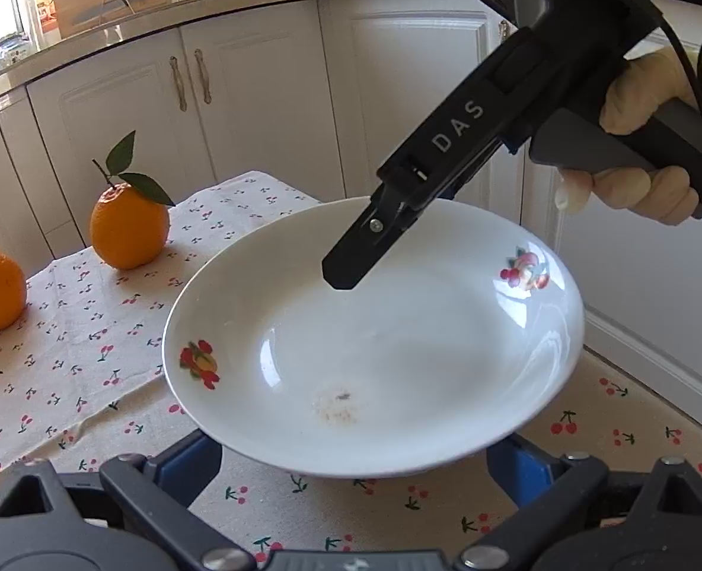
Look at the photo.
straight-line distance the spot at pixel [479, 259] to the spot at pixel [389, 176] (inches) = 3.0
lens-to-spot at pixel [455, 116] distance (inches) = 5.4
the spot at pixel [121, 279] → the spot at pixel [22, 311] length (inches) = 4.9
